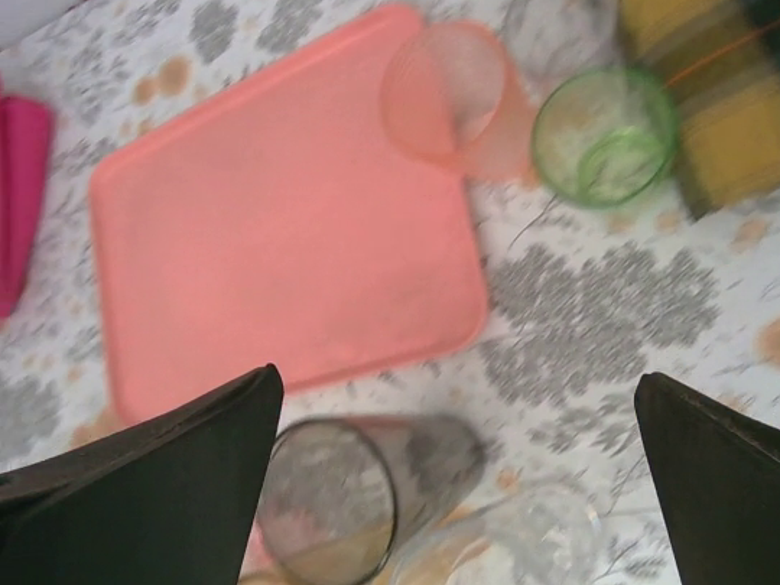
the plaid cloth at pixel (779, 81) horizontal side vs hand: Right.
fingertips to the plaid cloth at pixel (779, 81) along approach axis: 201 millimeters.
